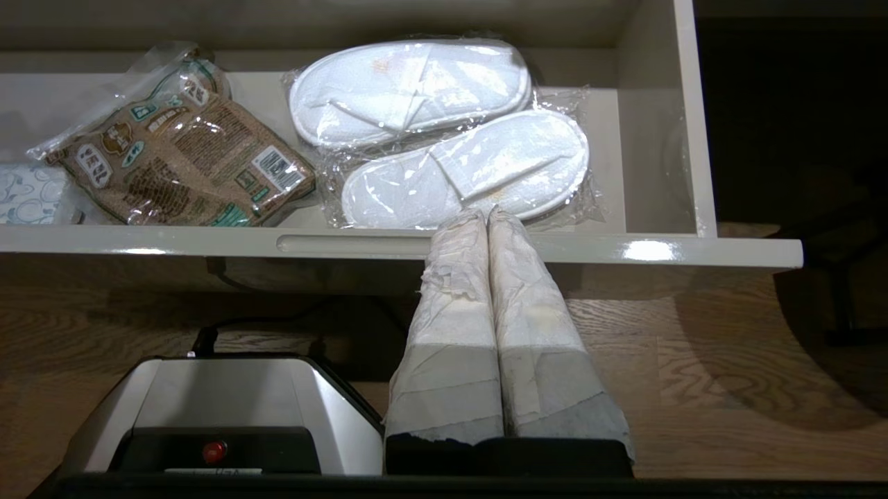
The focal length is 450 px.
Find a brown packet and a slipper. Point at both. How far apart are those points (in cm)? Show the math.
Brown packet: at (180, 163), depth ≈ 48.9 cm
Slipper: at (380, 91), depth ≈ 50.8 cm
Gap in the image plane ≈ 23.4 cm
Depth gap = 50.8 − 48.9 = 1.9 cm
Total distance = √(gap in the image plane² + depth gap²) = √(23.4² + 1.9²) = 23.5 cm
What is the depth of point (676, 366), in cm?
90.8
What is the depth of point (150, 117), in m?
0.511
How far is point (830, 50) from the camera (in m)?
1.117
